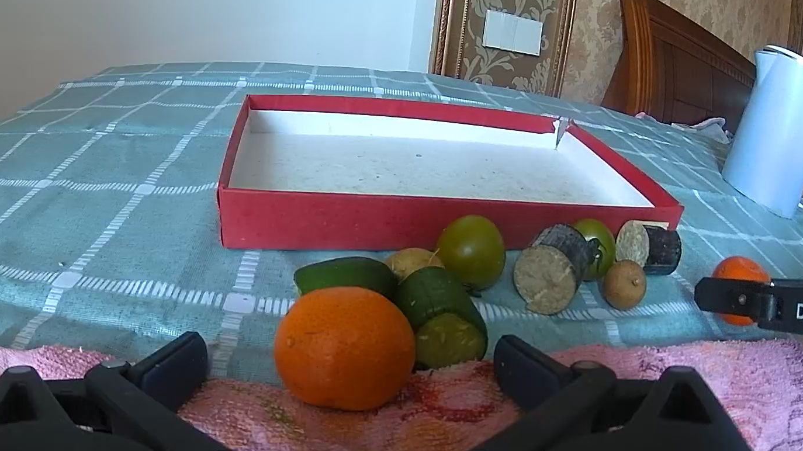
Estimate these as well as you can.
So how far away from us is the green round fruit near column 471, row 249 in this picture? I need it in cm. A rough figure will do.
20 cm
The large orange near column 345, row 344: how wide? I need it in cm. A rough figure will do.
4 cm
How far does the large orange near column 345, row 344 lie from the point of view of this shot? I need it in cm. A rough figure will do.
12 cm
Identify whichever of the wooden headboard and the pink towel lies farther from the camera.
the wooden headboard
